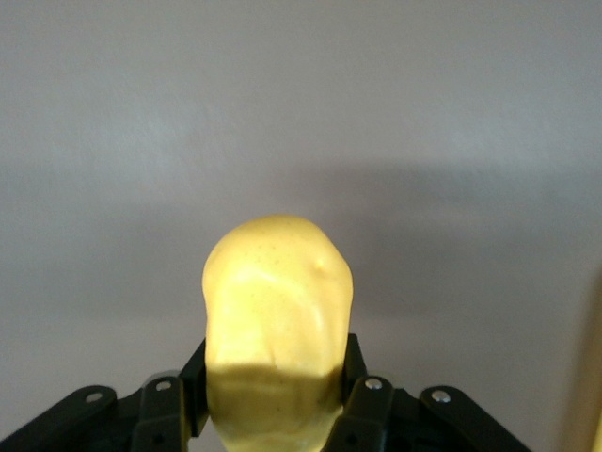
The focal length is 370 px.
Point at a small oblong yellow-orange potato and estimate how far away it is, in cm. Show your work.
Location: (278, 282)
Opposite edges: (206, 333), (347, 333)
Size in pixels = 347 - 206 = 141 px
Actual size ~ 4.7 cm
Depth = focal length * actual size / size in pixels = 370 * 4.7 / 141 = 12.3 cm
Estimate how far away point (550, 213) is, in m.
0.297
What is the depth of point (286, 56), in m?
0.273
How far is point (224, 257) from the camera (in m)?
0.119
